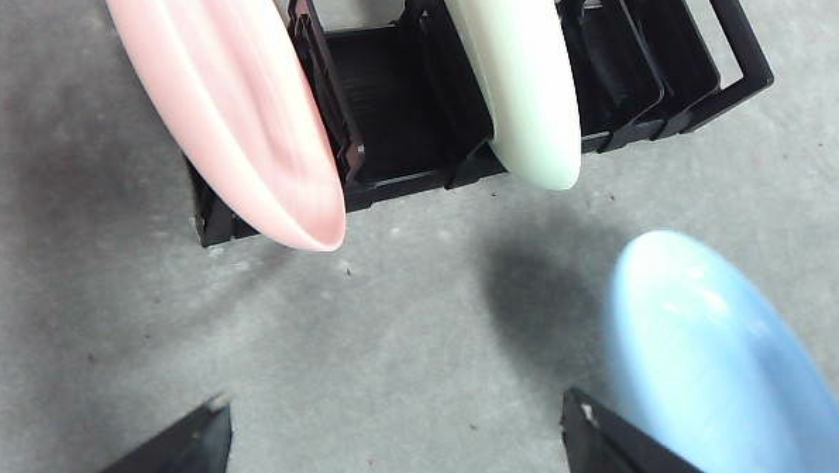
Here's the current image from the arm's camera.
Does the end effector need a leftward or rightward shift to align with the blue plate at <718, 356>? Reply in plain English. Right, judging by the image.
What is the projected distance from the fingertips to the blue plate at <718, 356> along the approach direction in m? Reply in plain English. I'd say 0.240 metres.
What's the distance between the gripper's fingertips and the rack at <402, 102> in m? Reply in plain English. My estimate: 0.330 metres.
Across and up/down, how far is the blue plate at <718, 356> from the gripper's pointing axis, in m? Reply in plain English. The gripper should go 0.193 metres right and 0.122 metres down.
